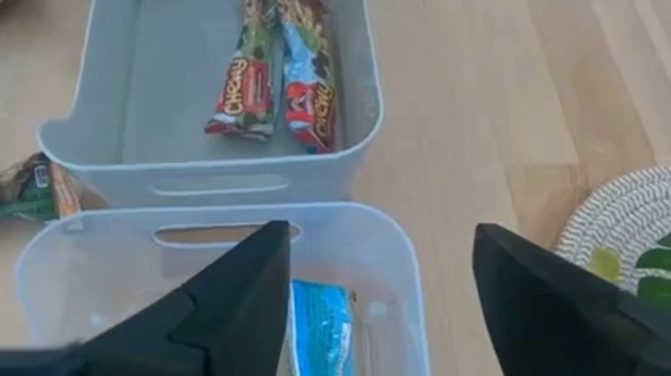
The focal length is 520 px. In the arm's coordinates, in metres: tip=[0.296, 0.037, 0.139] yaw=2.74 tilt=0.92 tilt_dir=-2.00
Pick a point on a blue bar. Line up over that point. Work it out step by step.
Blue bar: at (323, 359)
Spot straight below the gripper: (354, 374)
Offset right in the image: about -0.014 m
Offset up in the image: about 0.005 m
Image right, in the arm's axes = (cos(yaw), sin(yaw)) = (cos(2.74), sin(2.74)) = (-0.920, 0.391)
Image up, in the arm's axes = (-sin(yaw), cos(yaw)) = (-0.391, -0.920)
Move = offset right * image right + offset up * image up = -0.014 * (-0.920, 0.391) + 0.005 * (-0.391, -0.920) = (0.011, -0.010) m
Target = tip + move = (0.296, 0.037) + (0.011, -0.010) = (0.307, 0.027) m
Length of the move = sqrt(0.011^2 + (-0.010)^2) = 0.015 m
Lined up before moving (within 0.02 m)? 0.015 < 0.02, so yes
